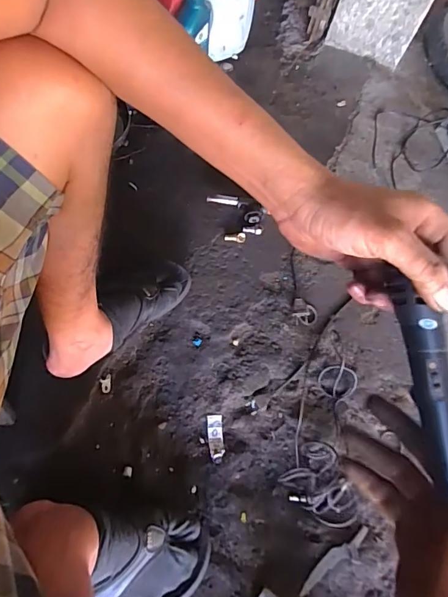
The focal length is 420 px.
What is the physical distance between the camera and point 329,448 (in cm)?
78.9

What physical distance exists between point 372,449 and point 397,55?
1.122m

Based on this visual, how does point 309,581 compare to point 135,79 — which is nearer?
point 135,79

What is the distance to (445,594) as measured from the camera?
0.293m

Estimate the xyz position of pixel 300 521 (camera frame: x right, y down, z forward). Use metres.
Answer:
(0.109, 0.322, 0.754)

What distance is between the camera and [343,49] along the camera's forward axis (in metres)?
1.134

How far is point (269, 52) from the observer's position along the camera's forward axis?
44.04 inches

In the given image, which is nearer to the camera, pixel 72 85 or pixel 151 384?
pixel 72 85

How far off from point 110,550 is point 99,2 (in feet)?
2.045

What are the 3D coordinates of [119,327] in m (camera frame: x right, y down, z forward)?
(-0.175, 0.032, 0.693)

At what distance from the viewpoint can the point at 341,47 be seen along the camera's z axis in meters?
1.131

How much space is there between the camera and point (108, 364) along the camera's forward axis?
765 mm

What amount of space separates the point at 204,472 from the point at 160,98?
611 mm

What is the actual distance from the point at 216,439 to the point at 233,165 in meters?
0.560

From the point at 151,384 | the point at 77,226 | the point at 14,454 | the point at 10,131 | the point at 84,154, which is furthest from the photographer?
the point at 151,384

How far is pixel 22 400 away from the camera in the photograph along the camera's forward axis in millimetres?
730

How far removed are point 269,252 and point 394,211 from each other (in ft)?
1.907

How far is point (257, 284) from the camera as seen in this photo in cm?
85.8

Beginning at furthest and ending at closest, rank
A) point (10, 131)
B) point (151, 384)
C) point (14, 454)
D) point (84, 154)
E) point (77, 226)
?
1. point (151, 384)
2. point (14, 454)
3. point (77, 226)
4. point (84, 154)
5. point (10, 131)

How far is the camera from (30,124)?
1.003ft

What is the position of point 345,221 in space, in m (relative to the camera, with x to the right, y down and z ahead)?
(0.082, -0.060, 0.297)

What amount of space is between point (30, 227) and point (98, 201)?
82 mm

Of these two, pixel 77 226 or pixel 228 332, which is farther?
pixel 228 332
